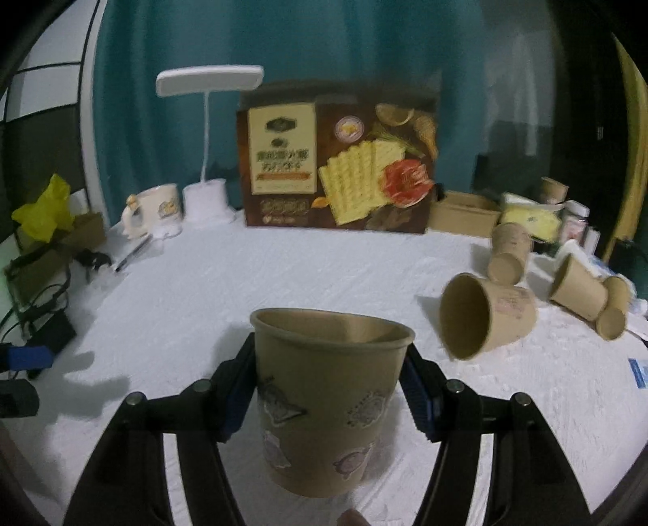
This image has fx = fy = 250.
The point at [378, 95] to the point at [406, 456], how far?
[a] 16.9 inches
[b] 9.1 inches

a

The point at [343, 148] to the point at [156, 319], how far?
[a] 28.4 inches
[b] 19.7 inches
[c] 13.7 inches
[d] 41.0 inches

c

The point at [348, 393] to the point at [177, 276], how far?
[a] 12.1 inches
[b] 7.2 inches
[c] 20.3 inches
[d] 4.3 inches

a

